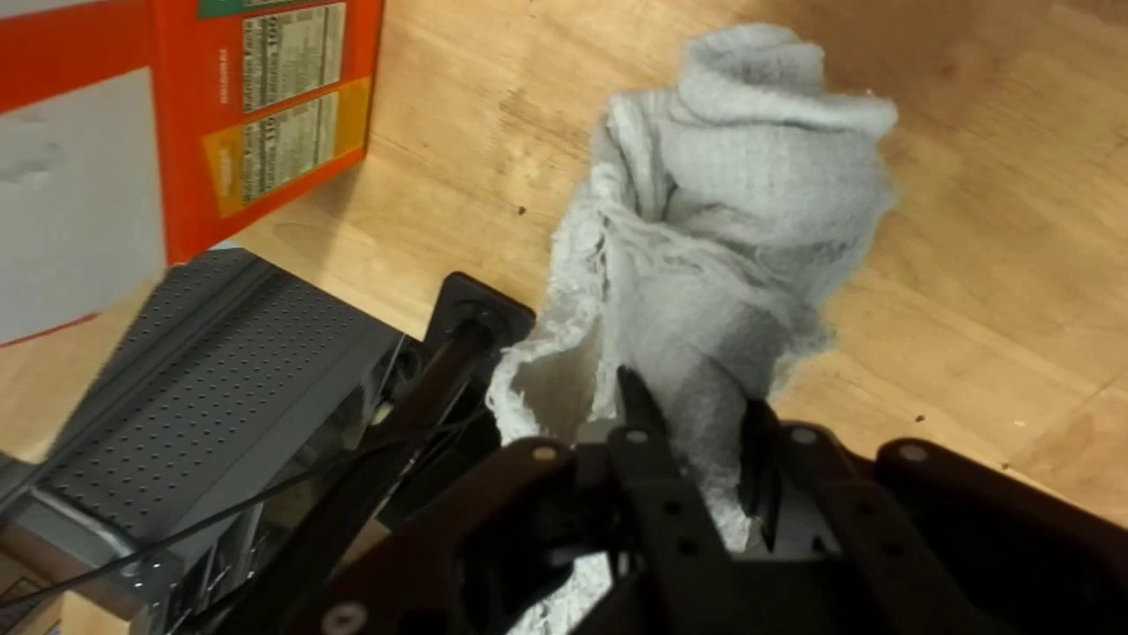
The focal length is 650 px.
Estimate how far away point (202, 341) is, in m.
1.04
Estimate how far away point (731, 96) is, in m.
0.15
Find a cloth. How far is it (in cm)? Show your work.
Position in the image: (766, 175)
Endpoints: (570, 206), (819, 315)
Size in the image = sqrt((819 - 570)^2 + (315 - 206)^2) = 272 px
True size ≈ 6.6 cm
Distance = focal length * true size / size in the image = 650 * 6.6 / 272 = 15.8 cm
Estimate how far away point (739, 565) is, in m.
0.09
